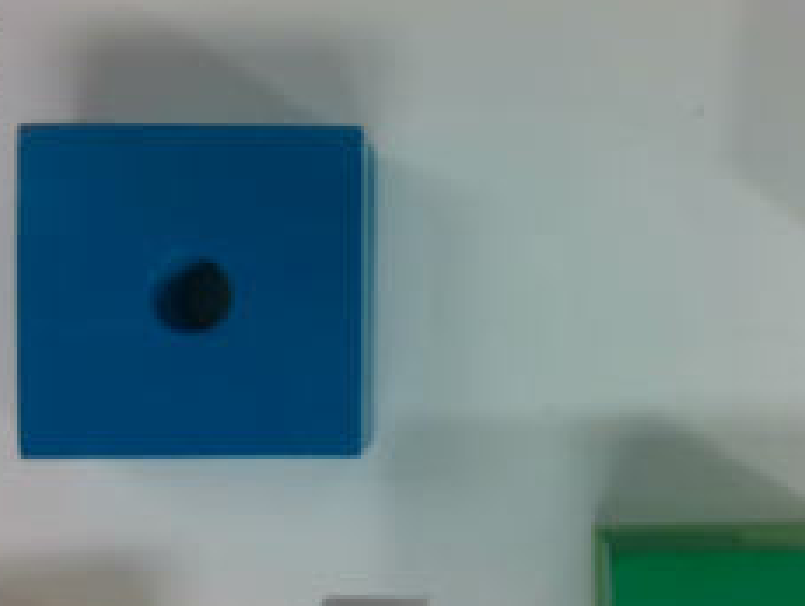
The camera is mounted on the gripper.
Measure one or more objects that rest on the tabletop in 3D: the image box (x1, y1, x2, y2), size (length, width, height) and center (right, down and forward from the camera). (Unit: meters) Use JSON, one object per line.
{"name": "blue block", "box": [18, 126, 374, 459], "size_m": [0.071, 0.067, 0.030], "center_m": [-0.041, -0.002, 0.240]}

